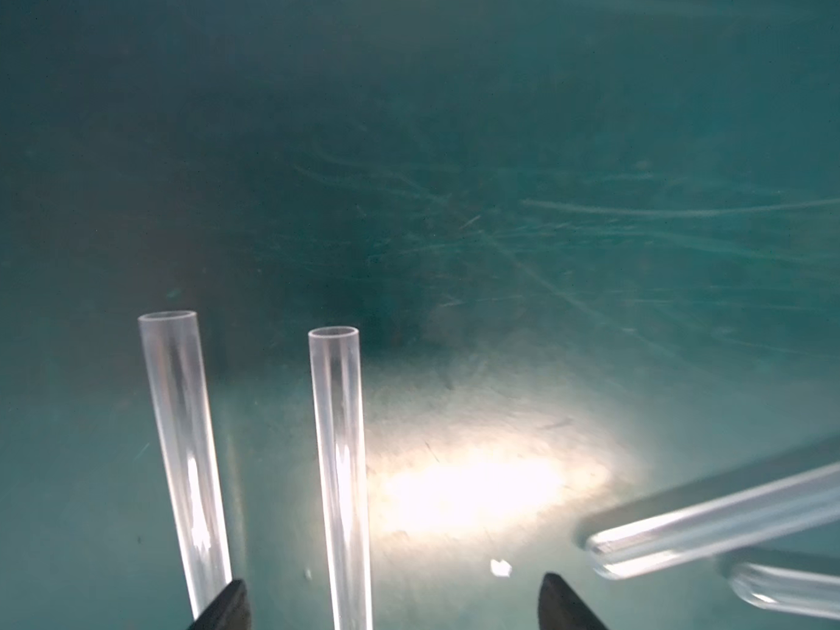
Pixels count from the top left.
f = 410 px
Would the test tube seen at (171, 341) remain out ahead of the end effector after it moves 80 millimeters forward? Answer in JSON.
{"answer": false}
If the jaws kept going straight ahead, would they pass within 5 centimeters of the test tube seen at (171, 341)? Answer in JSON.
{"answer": false}
